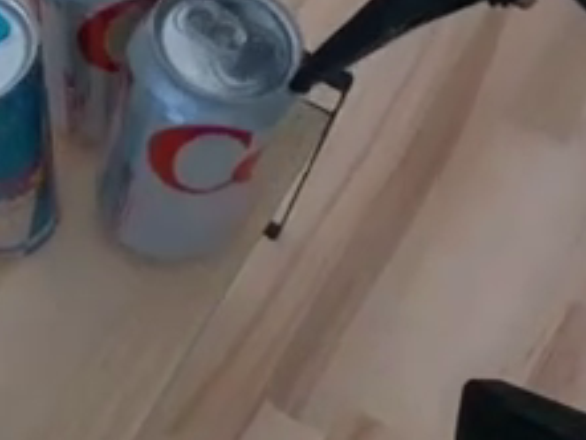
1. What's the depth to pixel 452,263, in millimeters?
591 millimeters
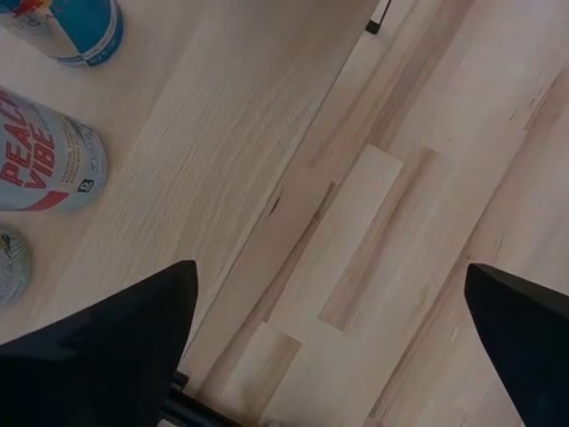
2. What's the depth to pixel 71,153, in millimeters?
196 millimeters
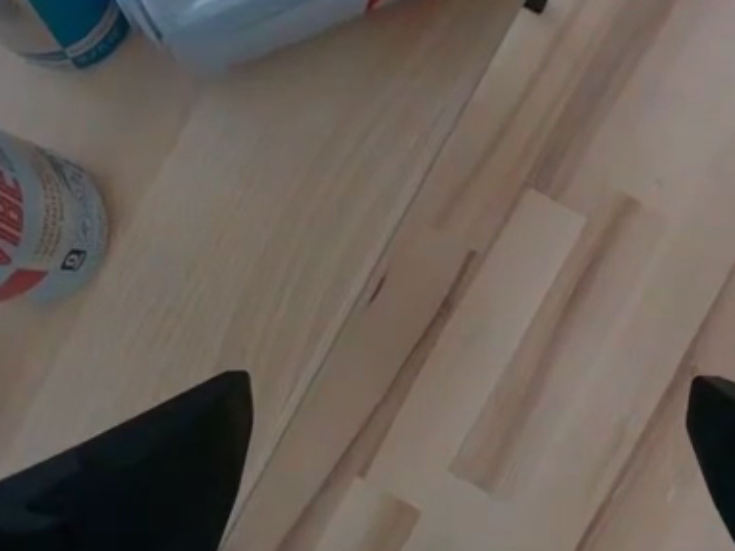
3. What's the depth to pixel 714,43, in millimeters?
372 millimeters
